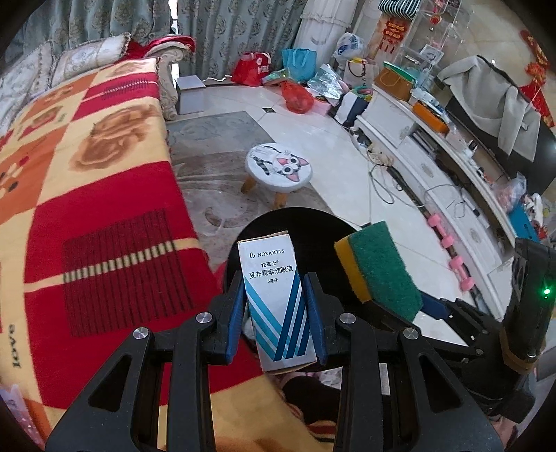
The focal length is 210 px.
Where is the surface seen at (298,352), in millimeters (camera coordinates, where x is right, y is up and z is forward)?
(11, -60, 90)

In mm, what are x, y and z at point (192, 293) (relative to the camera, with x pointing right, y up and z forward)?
(-73, -59, 174)

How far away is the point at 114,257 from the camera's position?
0.168 meters

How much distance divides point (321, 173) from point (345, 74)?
1171 millimetres

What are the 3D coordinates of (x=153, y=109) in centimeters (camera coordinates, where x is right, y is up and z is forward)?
(-24.3, 23.5, 32.9)

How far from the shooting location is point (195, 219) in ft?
2.565

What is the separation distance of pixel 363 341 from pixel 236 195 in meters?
0.870

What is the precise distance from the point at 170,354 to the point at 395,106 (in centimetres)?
163.6

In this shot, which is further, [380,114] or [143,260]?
[380,114]

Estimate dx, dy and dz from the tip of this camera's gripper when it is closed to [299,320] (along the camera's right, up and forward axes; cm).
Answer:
(1.2, -1.0, -3.3)

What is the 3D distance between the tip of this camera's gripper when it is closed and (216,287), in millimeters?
84

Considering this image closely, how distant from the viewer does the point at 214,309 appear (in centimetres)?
8.8

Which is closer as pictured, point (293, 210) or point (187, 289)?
point (187, 289)

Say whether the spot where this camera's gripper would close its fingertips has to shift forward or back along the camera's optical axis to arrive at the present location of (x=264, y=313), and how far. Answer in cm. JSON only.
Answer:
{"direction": "back", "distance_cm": 3.3}

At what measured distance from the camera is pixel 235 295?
9.6 cm

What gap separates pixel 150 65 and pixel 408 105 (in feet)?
4.881

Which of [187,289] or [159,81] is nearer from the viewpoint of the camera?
[187,289]

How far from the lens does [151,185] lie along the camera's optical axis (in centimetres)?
22.7

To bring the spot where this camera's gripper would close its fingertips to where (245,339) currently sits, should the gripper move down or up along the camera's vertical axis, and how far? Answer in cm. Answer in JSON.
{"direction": "down", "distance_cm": 6.6}

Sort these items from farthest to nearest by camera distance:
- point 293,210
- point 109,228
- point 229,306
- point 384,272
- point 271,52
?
point 271,52, point 293,210, point 109,228, point 384,272, point 229,306

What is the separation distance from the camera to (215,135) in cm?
111.0

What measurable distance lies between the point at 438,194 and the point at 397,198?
30.8cm

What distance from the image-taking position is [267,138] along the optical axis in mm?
1198

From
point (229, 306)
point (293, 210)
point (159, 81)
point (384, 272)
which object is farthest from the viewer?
point (159, 81)

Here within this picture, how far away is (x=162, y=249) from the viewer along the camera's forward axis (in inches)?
7.41

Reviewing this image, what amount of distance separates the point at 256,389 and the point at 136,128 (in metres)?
0.405

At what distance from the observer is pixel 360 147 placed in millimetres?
1406
